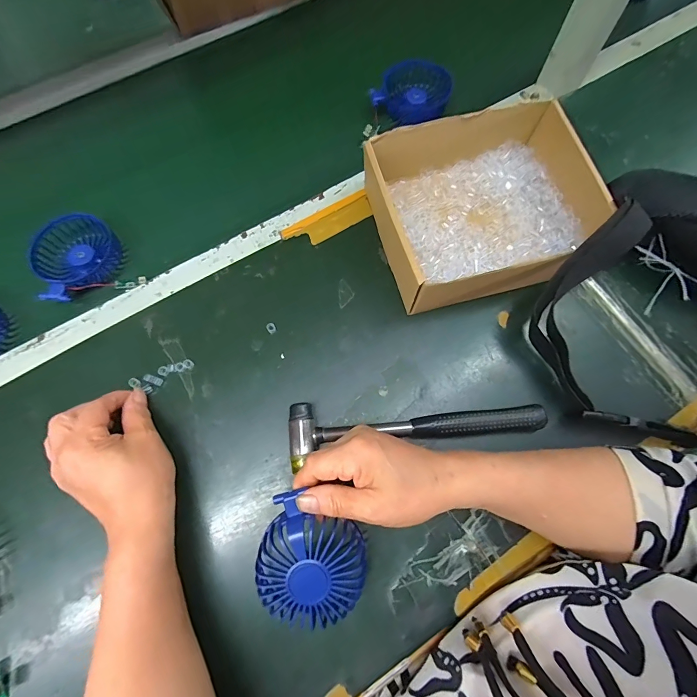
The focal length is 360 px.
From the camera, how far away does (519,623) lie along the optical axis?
0.247 m

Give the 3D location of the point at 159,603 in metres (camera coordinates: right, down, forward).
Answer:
(-0.133, 0.179, 0.250)

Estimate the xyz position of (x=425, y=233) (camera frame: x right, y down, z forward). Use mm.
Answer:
(83, -124, 384)

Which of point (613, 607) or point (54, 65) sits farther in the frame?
point (54, 65)

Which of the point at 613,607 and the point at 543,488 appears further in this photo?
the point at 543,488

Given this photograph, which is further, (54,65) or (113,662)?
(54,65)

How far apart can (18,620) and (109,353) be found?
23.2 cm

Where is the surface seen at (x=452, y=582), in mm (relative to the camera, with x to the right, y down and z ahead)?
(88, 199, 303)

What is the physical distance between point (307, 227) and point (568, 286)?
0.275 m

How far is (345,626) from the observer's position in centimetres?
29.5

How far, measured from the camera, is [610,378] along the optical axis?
1.184 ft

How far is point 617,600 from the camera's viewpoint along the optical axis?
22.6 centimetres

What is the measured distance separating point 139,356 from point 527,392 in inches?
15.44

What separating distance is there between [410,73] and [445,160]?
0.439ft

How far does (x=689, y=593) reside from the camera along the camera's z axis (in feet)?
0.686

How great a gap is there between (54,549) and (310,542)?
0.772 ft

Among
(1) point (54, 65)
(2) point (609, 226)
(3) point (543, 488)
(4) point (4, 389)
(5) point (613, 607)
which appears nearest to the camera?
(5) point (613, 607)

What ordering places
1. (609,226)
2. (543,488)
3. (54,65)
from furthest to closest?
(54,65) > (609,226) > (543,488)

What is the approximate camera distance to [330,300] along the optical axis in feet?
1.249

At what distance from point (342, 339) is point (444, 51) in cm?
92.6

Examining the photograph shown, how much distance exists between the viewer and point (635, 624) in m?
0.214

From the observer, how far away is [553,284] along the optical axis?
13.03 inches

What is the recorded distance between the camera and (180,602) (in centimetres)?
26.6
